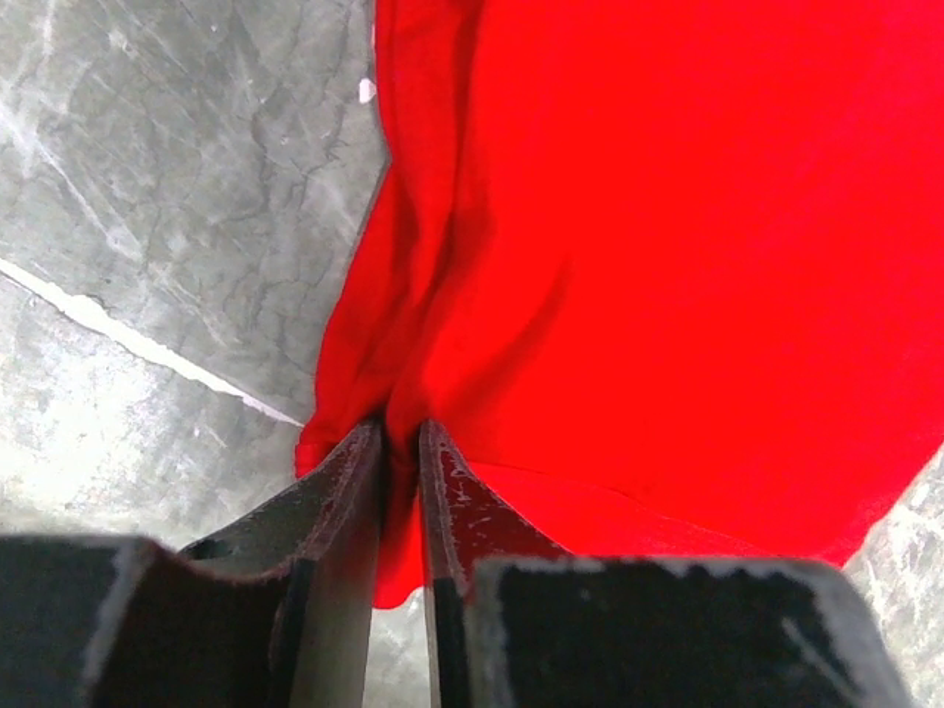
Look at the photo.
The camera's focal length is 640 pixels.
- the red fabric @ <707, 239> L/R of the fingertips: Right
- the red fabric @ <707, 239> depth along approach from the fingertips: 36 millimetres
